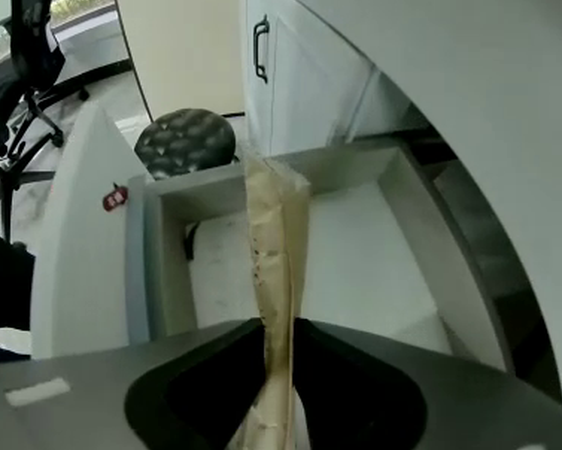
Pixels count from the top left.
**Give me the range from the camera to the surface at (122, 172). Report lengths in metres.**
about 0.13 metres

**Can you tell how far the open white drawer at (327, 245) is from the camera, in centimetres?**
about 20 centimetres

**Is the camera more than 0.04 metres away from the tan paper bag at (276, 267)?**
yes

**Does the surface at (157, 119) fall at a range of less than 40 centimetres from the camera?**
no

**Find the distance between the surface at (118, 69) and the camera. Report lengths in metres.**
about 1.24 metres

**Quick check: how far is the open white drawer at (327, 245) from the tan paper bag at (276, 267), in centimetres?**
about 11 centimetres

